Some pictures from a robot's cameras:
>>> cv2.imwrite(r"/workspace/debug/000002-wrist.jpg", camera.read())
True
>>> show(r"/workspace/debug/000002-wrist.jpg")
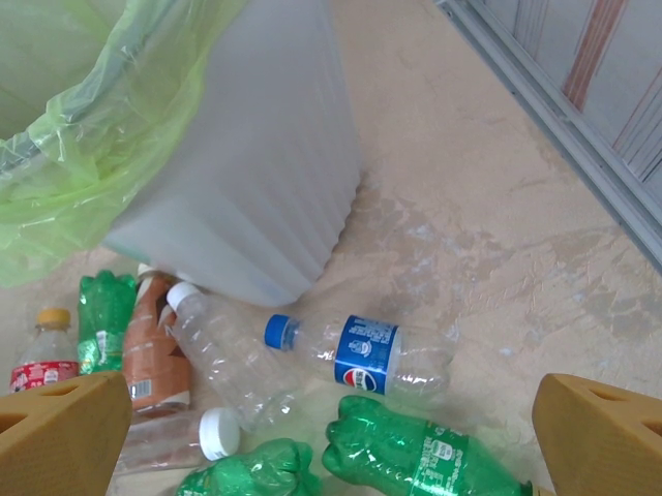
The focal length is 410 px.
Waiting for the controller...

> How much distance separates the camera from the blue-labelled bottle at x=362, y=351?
approximately 31.7 centimetres
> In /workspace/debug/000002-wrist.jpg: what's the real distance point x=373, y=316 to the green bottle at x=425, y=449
approximately 12.8 centimetres
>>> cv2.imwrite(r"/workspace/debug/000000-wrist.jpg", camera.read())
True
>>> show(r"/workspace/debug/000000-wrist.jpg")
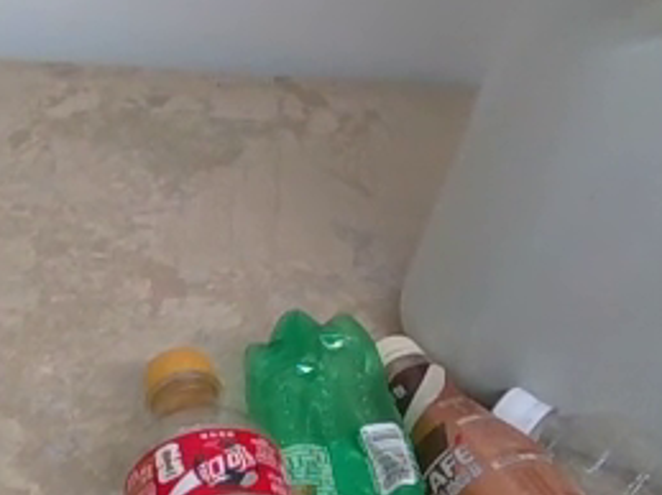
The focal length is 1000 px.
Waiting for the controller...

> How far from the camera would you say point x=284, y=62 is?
approximately 76.8 centimetres
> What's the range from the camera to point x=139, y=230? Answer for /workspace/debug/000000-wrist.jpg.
approximately 54.1 centimetres
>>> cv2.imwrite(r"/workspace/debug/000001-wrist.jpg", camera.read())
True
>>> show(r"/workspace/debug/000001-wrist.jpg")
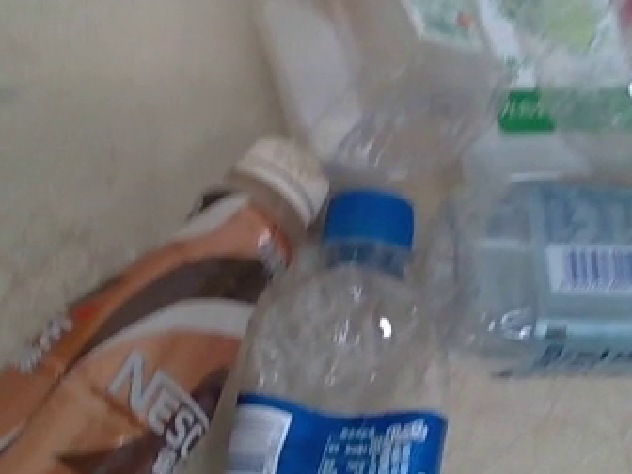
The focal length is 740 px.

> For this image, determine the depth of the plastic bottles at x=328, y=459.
approximately 20.7 centimetres
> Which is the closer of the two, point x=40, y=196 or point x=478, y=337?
point x=478, y=337
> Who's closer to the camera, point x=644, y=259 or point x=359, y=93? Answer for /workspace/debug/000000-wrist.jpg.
point x=644, y=259
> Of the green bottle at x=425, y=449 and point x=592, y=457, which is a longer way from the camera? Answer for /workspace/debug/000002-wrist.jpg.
the green bottle at x=425, y=449
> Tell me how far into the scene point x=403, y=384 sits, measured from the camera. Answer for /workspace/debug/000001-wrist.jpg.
approximately 21.9 centimetres
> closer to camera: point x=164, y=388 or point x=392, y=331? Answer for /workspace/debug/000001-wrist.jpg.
point x=164, y=388
